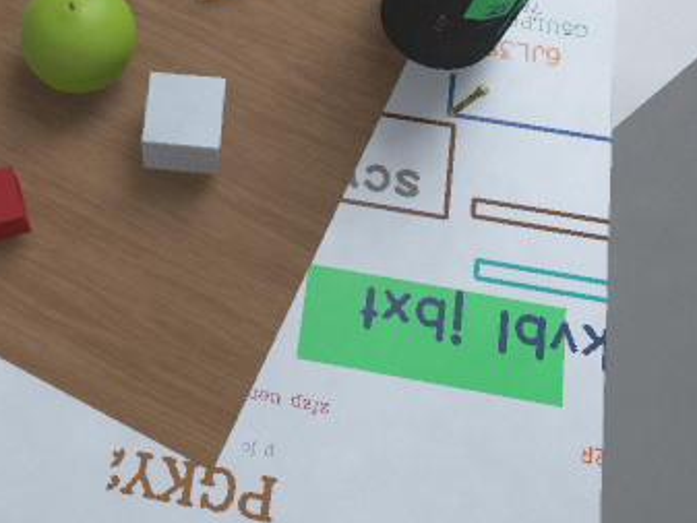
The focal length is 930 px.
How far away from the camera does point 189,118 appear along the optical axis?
574mm

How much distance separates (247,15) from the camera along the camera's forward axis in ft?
2.139

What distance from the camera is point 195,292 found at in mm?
598

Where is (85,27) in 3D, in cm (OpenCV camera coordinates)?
(-16.4, -14.6, 55.5)

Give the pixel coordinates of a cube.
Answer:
[183, 122]

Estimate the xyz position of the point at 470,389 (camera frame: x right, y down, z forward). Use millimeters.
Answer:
(72, 79, 615)

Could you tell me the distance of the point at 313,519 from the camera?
57.9 centimetres

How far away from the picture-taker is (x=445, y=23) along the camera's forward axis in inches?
23.87

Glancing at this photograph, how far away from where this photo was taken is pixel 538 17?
690 millimetres

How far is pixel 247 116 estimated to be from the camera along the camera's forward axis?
63.3 cm

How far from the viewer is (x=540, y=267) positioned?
64.3cm
